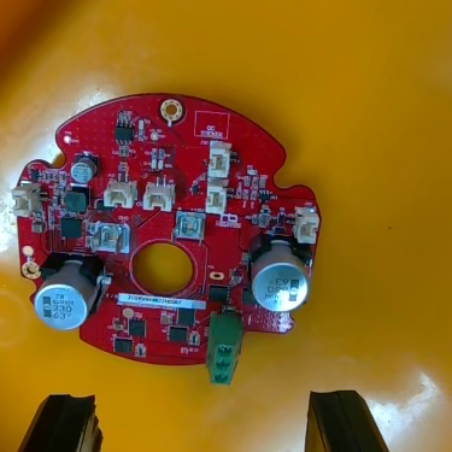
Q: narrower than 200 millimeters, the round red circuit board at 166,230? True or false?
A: True
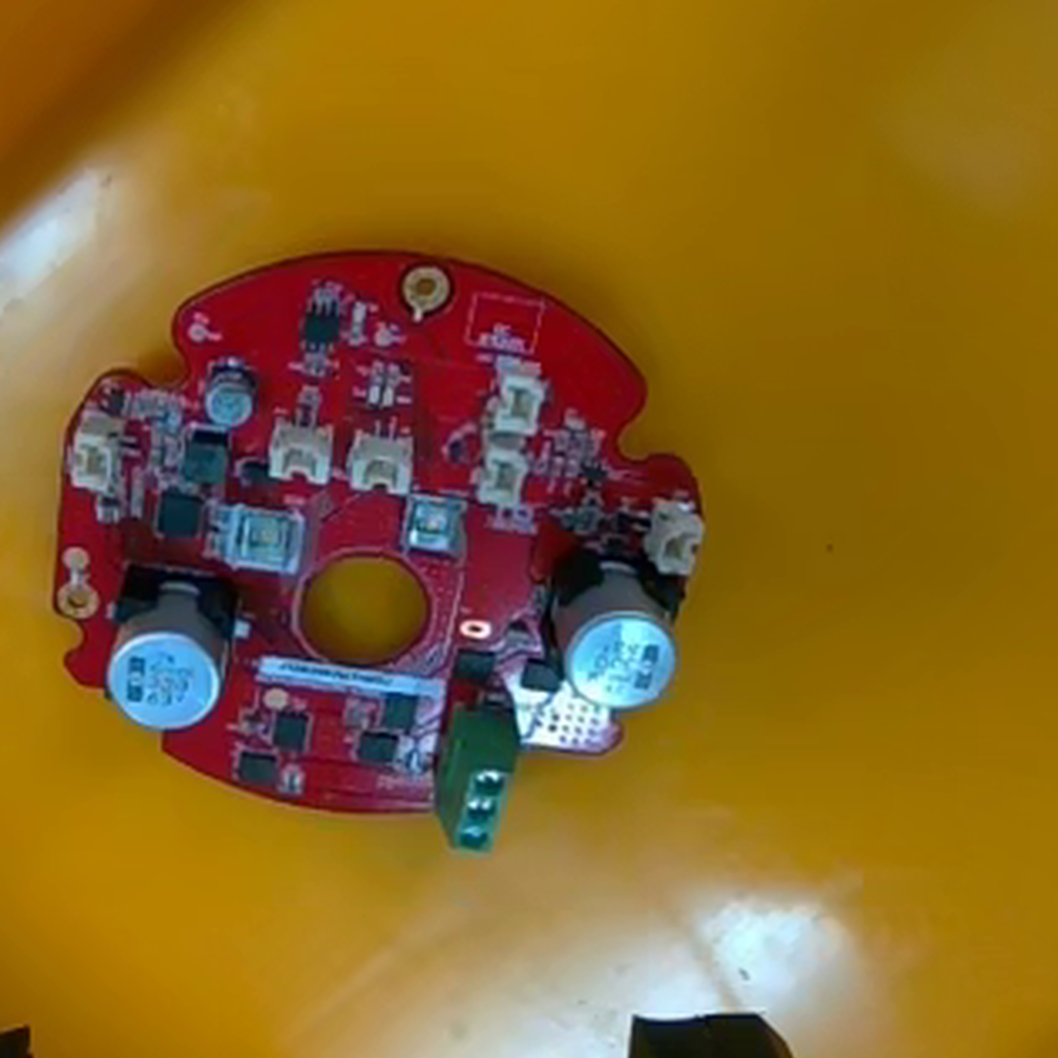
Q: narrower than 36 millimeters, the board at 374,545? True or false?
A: False
